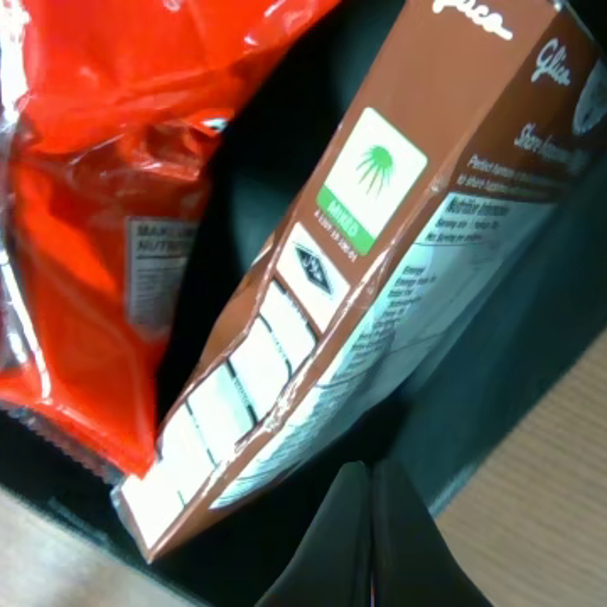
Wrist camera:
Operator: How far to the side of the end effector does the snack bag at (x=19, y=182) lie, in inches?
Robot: left: 2.7 inches
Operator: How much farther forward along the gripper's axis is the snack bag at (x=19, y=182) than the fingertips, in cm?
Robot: 3.6 centimeters
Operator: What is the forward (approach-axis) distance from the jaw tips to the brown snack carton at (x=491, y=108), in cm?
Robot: 2.0 centimeters
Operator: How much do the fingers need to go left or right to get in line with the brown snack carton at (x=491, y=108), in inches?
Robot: right: 0.8 inches
